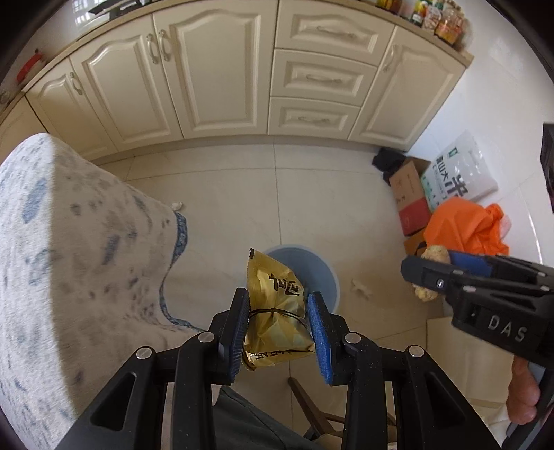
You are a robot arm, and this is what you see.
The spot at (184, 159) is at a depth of 92 cm.
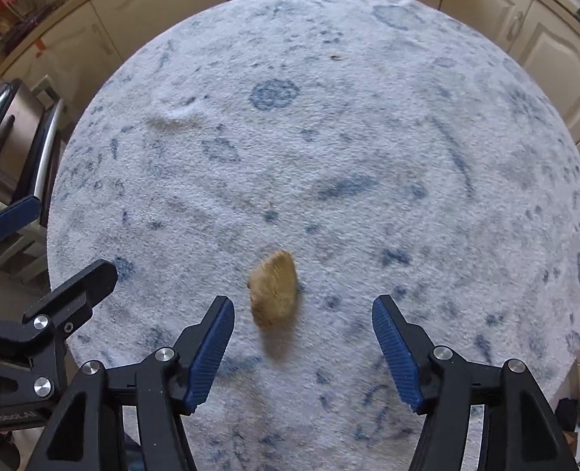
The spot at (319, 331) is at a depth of 13 cm.
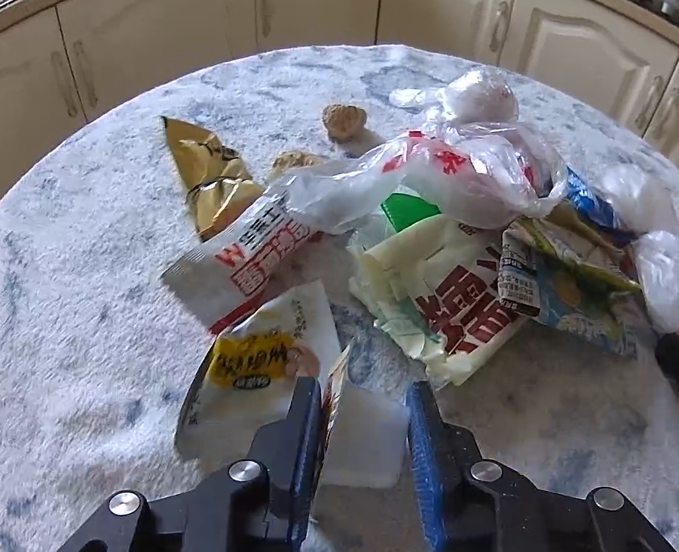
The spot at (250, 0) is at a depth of 71 cm.
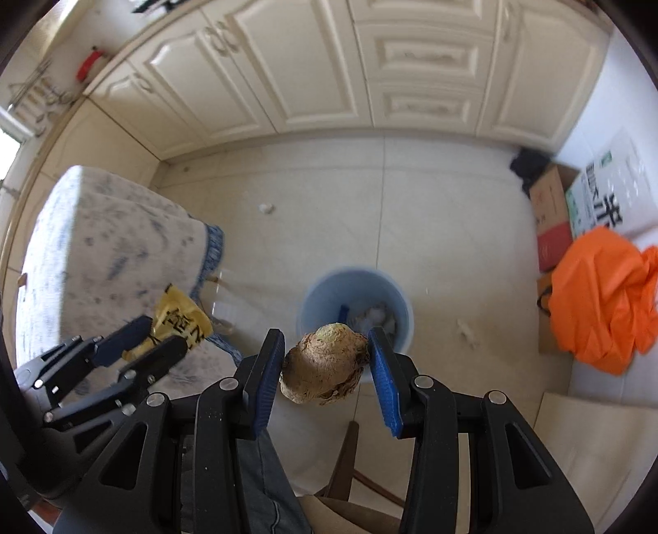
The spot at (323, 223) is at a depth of 84 cm.
